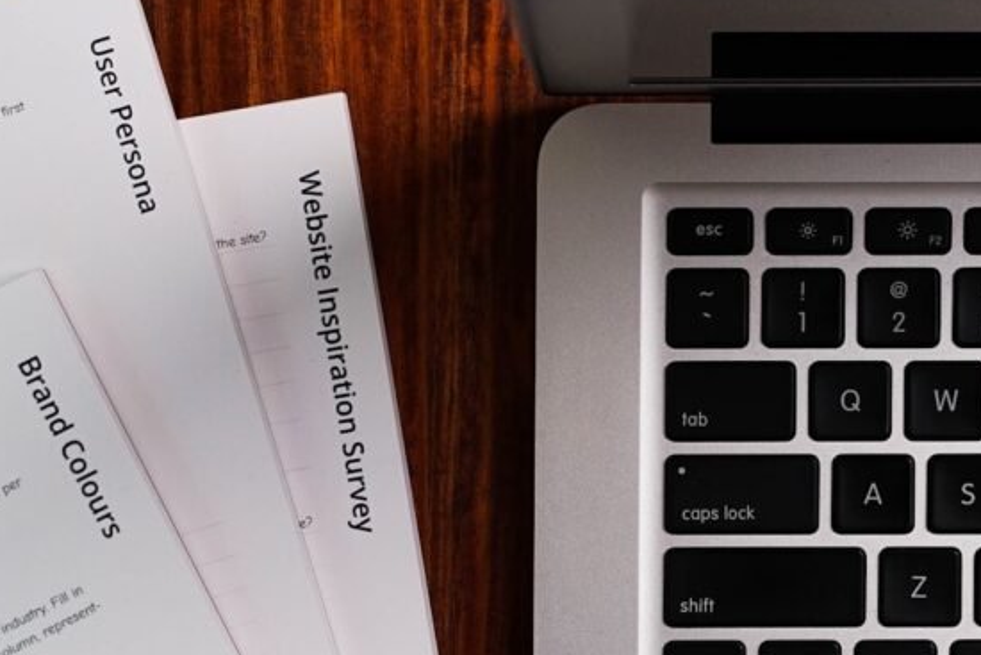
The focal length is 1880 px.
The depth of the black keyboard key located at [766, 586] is 0.385 metres.
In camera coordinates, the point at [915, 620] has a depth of 0.385 metres.
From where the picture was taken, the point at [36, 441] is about 0.405 metres away.
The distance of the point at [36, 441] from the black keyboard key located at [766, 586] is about 0.157 metres.
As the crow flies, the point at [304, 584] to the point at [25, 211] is 0.101 metres.
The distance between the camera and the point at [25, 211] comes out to 0.408 metres.
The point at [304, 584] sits 0.409 metres from the camera.
